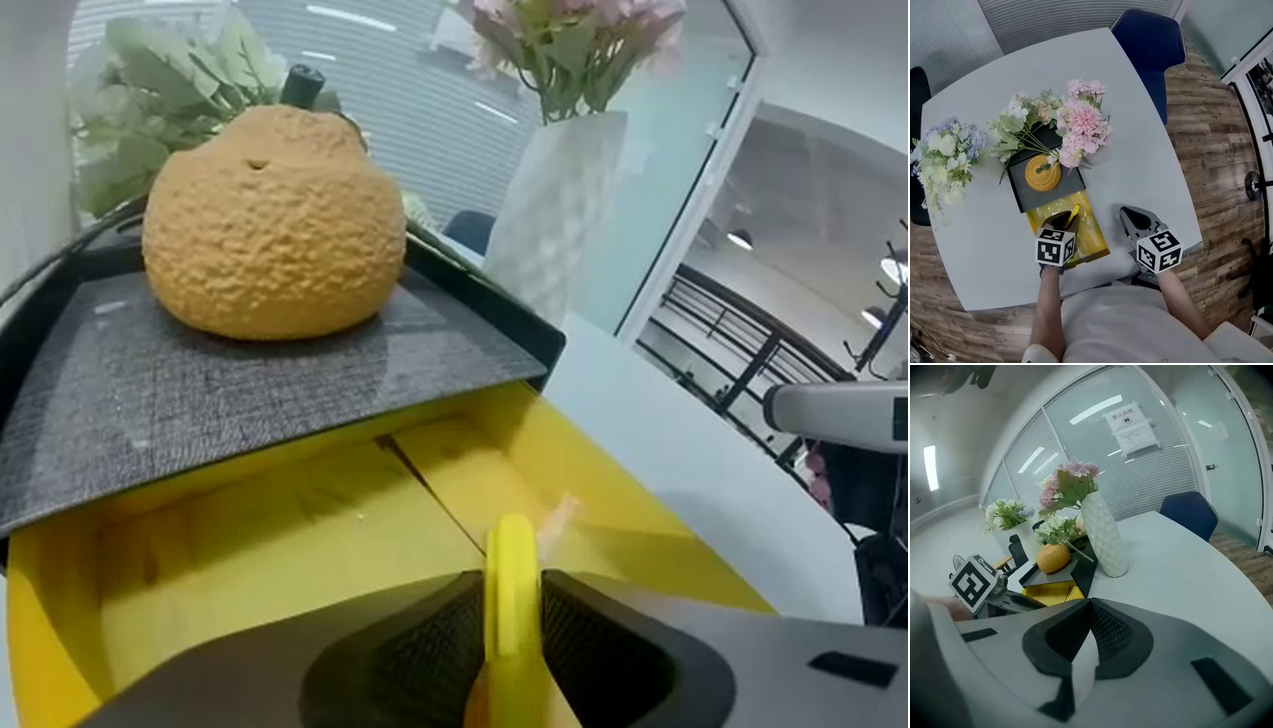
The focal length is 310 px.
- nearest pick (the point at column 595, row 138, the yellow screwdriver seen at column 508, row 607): the yellow screwdriver seen at column 508, row 607
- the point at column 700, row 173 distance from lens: 128.4 centimeters
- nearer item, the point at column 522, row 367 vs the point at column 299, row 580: the point at column 299, row 580
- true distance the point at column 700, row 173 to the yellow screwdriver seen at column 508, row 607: 210.7 centimeters
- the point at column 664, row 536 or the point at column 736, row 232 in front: the point at column 664, row 536
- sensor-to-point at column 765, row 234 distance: 292.1 centimeters
